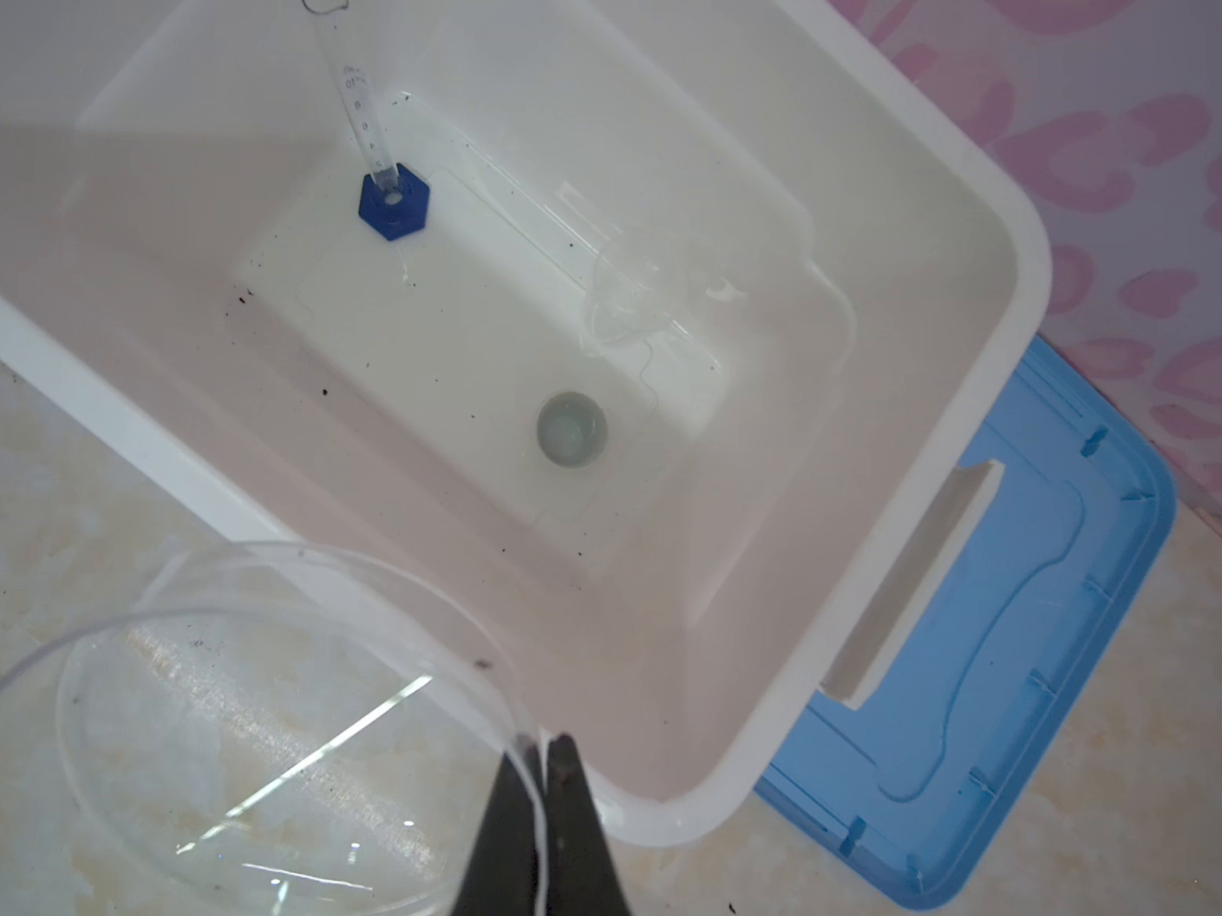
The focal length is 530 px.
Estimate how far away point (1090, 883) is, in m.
0.36
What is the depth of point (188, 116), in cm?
22.4
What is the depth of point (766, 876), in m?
0.34
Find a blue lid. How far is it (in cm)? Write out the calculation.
Position in the image: (900, 781)
Edges: (843, 861), (1120, 416)
Size in pixels = √((1120 − 843)² + (861 − 416)²) = 524 px
Actual size ≈ 33.9 cm
Depth = focal length × actual size / size in pixels = 530 × 33.9 / 524 = 34.3 cm
